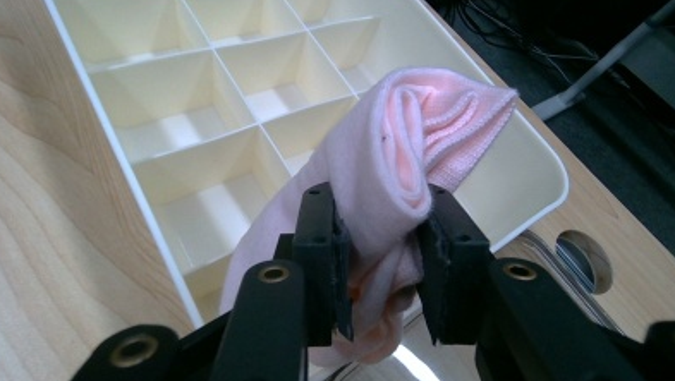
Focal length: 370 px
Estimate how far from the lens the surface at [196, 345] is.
About 6.3cm

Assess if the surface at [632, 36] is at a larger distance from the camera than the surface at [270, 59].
Yes

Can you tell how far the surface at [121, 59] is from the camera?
About 24.6cm

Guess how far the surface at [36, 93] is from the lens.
About 22.3cm

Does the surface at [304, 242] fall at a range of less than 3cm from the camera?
No

